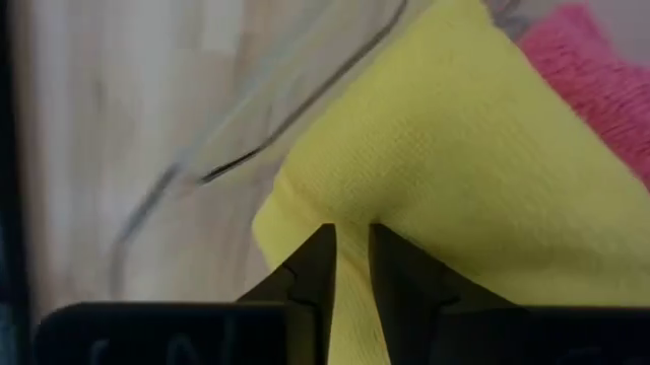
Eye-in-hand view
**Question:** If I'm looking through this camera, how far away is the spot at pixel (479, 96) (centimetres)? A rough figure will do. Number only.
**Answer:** 9

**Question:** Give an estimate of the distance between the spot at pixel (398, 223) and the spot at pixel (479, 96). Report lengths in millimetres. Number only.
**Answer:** 45

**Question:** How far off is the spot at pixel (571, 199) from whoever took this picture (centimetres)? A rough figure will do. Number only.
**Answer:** 9

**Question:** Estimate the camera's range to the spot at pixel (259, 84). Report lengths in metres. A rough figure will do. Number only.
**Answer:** 0.16

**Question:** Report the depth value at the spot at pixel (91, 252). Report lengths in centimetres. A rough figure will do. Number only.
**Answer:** 23

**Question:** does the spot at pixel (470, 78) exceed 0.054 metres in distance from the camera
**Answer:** Yep.

